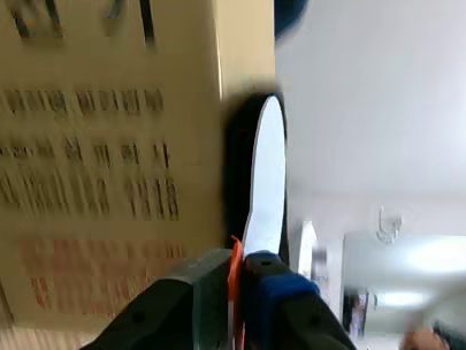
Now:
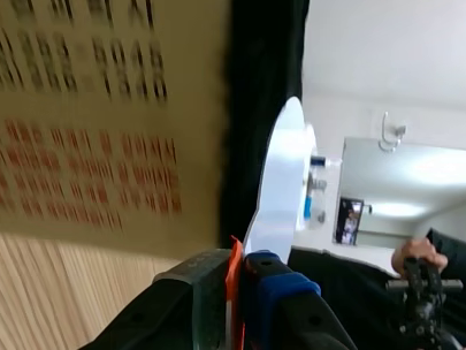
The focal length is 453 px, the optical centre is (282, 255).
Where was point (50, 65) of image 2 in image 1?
[90, 195]
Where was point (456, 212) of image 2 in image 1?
[460, 299]
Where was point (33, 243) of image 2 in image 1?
[60, 336]
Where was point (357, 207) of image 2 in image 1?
[362, 297]
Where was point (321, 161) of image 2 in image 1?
[322, 255]
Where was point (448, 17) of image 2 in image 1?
[428, 121]
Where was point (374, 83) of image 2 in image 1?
[367, 181]
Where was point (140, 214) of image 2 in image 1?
hidden
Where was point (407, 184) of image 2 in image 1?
[409, 274]
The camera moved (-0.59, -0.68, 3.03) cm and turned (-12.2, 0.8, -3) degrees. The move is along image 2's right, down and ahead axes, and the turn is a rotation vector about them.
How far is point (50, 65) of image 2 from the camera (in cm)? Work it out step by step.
Same point in image 1: (90, 195)
Lens distortion: small
Without the rotation = (90, 195) rotated by (12.2, -0.8, 3) degrees = (78, 81)
Shift in x = 78 − 50 = 28 px
Pixels from centre = 78 − 282 = -204 px
Depth = (focal length × move right − pixels from centre × move ahead) ÷ shift = (453 × (-0.59) − (-204) × 3.03) ÷ 28 = (-267.27 − (-618.12)) ÷ 28 = 350.85 ÷ 28 = 12.5 cm
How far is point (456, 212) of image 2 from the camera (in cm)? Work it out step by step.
Same point in image 1: (460, 299)
Lens distortion: small
Without the rotation = (460, 299) rotated by (12.2, -0.8, 3) degrees = (453, 211)
Shift in x = 453 − 456 = -3 px, too small to triangulate
Depth by eye ≈ 275.0 cm
